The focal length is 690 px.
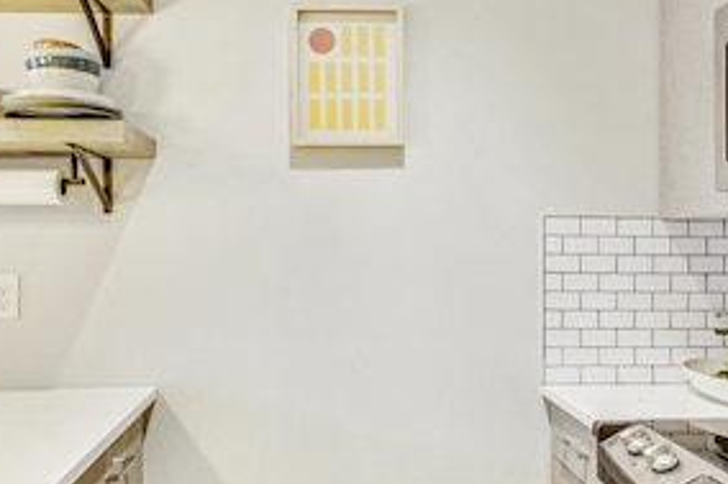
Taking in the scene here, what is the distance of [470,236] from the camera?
5.99ft

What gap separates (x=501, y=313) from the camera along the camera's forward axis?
1.84 m

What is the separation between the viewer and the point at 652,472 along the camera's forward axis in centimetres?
128

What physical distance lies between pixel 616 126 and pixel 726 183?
426 mm

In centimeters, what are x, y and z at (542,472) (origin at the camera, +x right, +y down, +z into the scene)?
(47, 61, 184)

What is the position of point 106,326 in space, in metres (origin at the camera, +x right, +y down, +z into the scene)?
(-0.66, 0.22, 1.73)

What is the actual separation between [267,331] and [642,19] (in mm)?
1268

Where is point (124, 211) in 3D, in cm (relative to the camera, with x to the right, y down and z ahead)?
(-61, -8, 174)

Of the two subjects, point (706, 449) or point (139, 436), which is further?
point (139, 436)

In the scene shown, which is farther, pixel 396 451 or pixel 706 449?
pixel 396 451

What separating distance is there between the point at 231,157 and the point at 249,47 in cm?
28

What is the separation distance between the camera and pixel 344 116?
177 cm

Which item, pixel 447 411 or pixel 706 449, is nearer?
pixel 706 449

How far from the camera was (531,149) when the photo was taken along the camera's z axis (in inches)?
72.5

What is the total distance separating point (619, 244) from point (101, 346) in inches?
53.9

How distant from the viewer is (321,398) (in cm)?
179

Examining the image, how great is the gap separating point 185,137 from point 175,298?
1.35ft

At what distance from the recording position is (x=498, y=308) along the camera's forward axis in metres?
1.84

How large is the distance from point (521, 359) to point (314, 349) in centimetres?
55

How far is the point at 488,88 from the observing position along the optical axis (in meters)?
1.83

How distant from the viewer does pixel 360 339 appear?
180cm
